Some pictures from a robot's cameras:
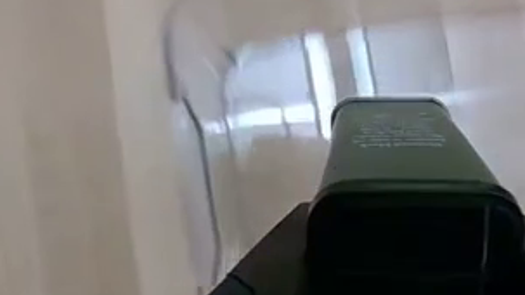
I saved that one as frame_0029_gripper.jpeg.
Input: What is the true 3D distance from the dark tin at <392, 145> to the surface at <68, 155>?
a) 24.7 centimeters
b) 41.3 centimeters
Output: a) 24.7 centimeters
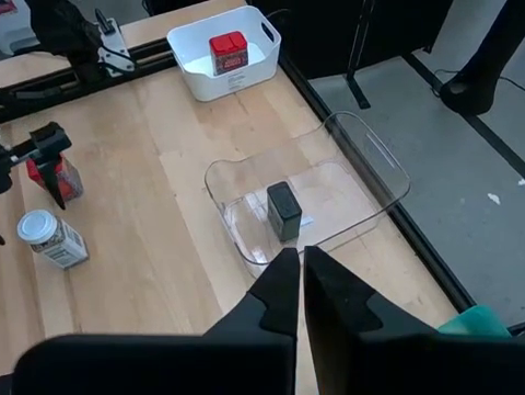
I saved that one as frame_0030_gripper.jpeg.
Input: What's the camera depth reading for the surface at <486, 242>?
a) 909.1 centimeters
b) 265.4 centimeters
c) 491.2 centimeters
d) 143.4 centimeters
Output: d) 143.4 centimeters
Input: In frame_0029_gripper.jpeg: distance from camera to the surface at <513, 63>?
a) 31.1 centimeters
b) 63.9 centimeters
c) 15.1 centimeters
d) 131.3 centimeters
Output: a) 31.1 centimeters
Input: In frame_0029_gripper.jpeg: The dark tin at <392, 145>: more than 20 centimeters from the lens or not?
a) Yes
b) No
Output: b) No
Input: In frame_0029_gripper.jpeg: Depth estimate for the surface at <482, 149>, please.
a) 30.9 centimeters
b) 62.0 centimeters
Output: a) 30.9 centimeters
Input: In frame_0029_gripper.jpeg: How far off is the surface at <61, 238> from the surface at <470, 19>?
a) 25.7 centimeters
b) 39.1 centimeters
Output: a) 25.7 centimeters
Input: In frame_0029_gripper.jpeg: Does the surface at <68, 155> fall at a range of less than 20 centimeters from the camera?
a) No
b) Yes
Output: a) No
